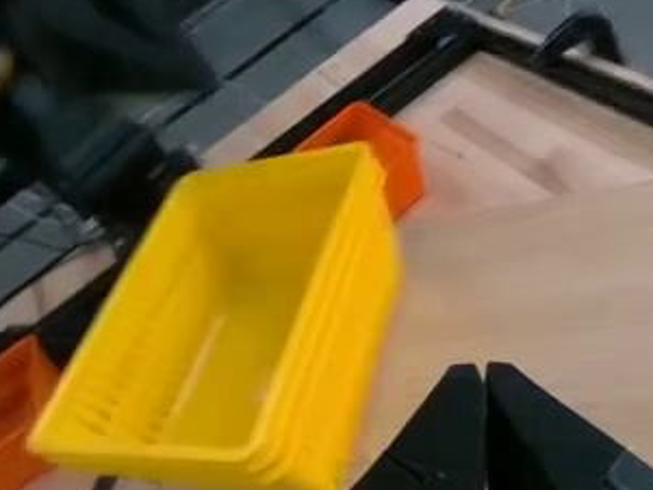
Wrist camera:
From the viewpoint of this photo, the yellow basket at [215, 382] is 34.9 cm away.
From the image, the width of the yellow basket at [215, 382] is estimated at 12.5 cm.
